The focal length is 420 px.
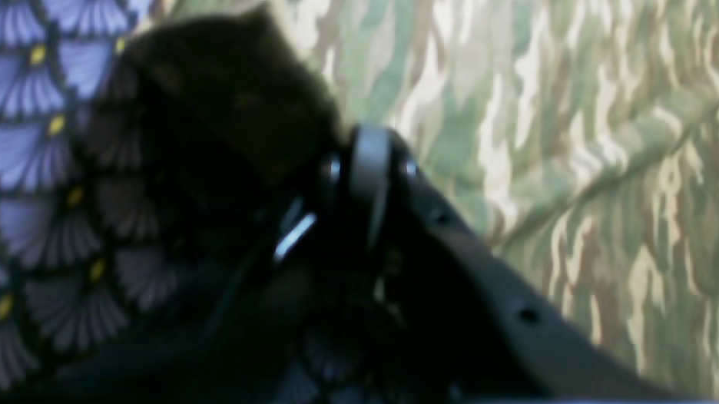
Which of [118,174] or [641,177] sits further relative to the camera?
[641,177]

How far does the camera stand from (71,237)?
0.468ft

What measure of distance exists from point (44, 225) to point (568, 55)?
0.311 metres

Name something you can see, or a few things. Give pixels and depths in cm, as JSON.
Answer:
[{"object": "T-shirt", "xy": [544, 55], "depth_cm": 27.4}]

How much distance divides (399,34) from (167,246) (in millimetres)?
158

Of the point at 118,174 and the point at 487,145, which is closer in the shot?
the point at 118,174

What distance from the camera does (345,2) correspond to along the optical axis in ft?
0.699

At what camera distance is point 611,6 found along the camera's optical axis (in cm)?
32.8

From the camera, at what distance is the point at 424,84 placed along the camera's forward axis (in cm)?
22.5

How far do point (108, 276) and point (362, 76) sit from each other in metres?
0.142

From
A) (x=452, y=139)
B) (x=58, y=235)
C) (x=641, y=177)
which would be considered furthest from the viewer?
(x=641, y=177)

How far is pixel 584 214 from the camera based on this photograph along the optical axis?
0.267 metres

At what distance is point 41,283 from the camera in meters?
0.137

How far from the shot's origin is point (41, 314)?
0.135 meters

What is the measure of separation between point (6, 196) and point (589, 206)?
0.299 meters

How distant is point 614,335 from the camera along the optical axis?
261 millimetres

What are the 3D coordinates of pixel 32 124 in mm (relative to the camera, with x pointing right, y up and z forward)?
(-116, 28, 145)

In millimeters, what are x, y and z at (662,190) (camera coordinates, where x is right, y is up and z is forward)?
(226, 9, 312)
